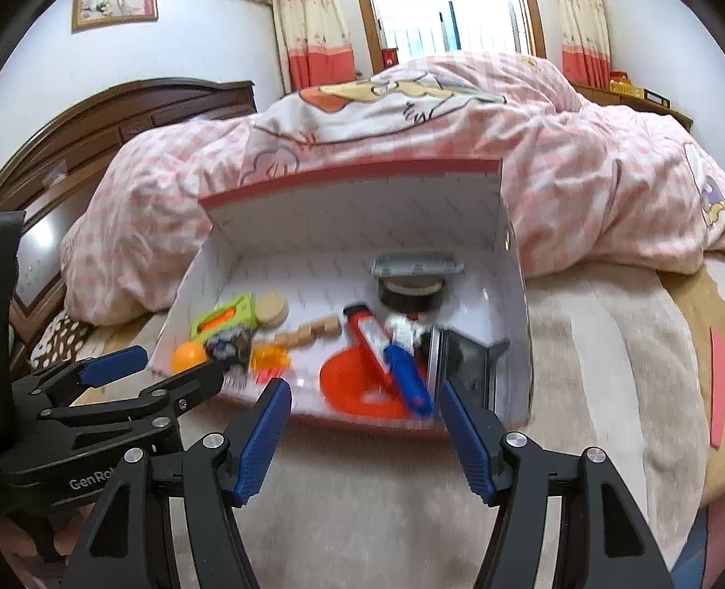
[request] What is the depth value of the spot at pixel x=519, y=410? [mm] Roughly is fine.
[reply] 125 millimetres
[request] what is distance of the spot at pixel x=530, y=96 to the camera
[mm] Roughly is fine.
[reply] 393 millimetres
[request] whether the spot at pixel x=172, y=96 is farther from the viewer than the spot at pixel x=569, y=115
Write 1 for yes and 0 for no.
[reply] 1
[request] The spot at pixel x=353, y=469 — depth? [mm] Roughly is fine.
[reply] 155 millimetres
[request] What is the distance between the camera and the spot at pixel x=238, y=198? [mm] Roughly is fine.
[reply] 241 millimetres
